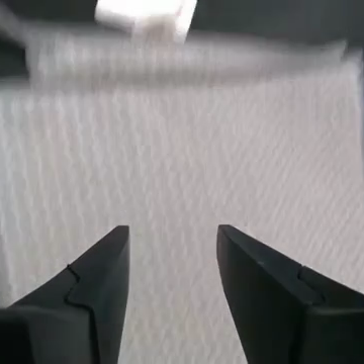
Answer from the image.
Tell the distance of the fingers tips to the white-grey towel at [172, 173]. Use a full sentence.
From the end effector fingertips to the white-grey towel at [172, 173] it is 69mm.
